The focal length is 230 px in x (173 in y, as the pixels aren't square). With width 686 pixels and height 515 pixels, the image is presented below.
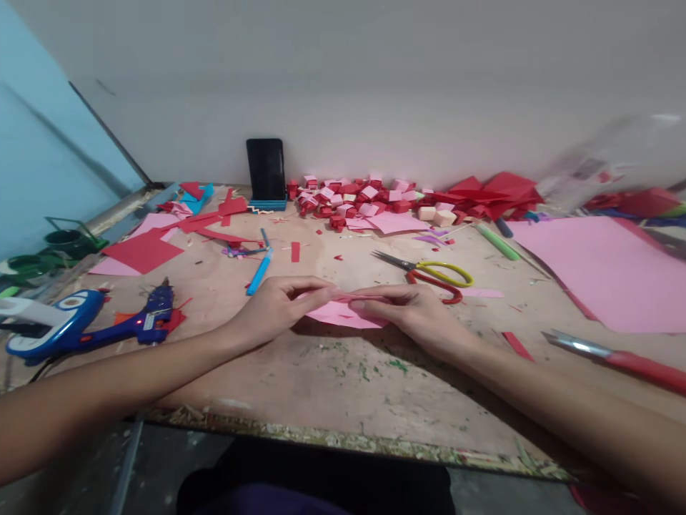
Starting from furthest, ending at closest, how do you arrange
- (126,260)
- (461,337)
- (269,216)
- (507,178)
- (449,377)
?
(507,178) > (269,216) > (126,260) > (449,377) > (461,337)

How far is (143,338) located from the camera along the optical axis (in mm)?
244

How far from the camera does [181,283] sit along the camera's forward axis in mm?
325

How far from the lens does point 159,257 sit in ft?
1.191

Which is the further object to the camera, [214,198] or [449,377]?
[214,198]

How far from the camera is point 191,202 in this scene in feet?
1.616

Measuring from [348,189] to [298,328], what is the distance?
1.320 ft

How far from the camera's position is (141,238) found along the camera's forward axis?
0.391 meters

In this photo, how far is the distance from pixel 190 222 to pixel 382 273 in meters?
0.417

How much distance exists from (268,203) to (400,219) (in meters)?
0.298

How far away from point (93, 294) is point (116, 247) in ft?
0.490

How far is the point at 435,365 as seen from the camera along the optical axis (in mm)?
286

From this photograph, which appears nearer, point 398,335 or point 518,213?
point 398,335

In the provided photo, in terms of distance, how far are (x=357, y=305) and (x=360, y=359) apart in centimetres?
8.5

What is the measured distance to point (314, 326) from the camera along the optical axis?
11.92 inches

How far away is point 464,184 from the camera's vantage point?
561mm

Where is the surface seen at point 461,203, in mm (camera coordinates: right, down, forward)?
(246, -152, 531)

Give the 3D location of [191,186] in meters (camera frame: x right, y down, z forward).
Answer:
(-0.377, -0.235, 0.507)

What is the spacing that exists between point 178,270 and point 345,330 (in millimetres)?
300

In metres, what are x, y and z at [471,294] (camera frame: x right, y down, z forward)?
(0.187, 0.073, 0.378)

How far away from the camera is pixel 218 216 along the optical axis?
1.526 feet

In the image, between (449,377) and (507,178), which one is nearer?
(449,377)

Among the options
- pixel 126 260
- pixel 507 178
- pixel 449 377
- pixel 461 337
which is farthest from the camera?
pixel 507 178
